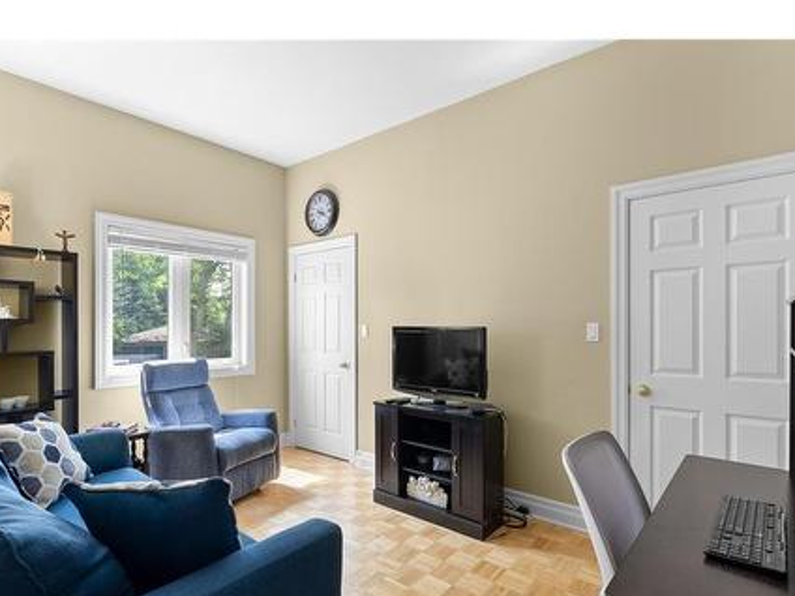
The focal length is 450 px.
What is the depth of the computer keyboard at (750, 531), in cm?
104.0
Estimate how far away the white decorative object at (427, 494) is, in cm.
287.9
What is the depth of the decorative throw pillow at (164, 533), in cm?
100.9
